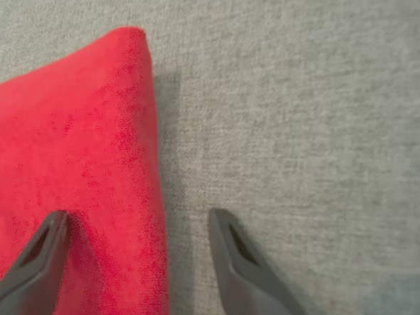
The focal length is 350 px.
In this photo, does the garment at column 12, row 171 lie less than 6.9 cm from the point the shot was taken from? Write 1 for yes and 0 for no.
0
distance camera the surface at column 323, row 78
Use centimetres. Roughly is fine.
10
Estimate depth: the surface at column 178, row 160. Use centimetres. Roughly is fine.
11
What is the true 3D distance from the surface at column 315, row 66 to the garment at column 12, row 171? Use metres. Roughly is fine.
0.10
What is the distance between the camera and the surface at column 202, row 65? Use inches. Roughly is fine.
4
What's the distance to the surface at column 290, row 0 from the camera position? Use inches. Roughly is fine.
4
